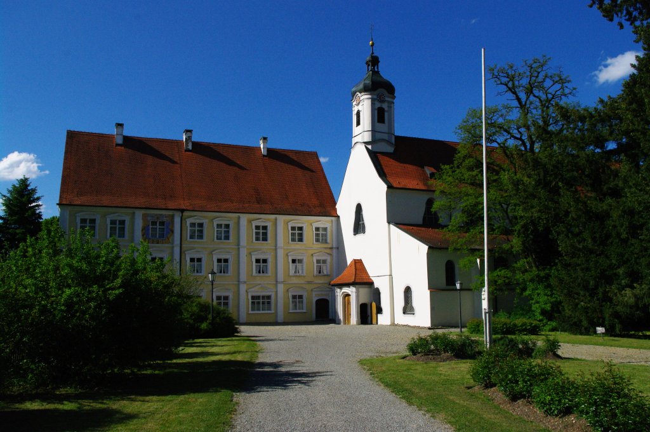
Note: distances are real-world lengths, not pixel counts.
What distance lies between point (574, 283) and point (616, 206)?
4.06m

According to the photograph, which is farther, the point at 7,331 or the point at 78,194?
the point at 78,194

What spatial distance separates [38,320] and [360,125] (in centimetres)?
3242

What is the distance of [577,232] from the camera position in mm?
26297

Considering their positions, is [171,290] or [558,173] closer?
[171,290]

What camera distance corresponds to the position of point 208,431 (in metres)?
8.45

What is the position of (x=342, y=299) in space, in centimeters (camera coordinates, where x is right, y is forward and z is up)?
(117, 3853, -559)

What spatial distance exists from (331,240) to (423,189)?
8445 mm

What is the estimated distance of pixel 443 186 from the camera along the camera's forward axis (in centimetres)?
3325

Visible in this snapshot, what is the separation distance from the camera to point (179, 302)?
1429 centimetres

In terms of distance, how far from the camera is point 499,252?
105 feet

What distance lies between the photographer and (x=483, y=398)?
10.8m

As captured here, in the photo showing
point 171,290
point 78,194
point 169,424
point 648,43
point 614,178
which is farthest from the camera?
point 78,194

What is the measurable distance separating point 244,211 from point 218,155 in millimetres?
6132

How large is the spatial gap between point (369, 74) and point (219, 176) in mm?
13342

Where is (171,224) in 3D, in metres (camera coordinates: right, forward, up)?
(-10.44, 39.03, -0.58)

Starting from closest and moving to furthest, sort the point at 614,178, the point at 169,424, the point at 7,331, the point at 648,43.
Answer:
the point at 169,424 → the point at 7,331 → the point at 648,43 → the point at 614,178

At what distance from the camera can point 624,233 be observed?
23.6 meters

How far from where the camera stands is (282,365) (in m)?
16.1

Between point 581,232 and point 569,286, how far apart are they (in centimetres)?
251

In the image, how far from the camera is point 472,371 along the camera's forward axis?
1180 centimetres

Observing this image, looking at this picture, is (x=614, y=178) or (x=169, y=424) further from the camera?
(x=614, y=178)

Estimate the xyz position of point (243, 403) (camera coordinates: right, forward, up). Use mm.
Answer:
(-1505, 10617, -3450)
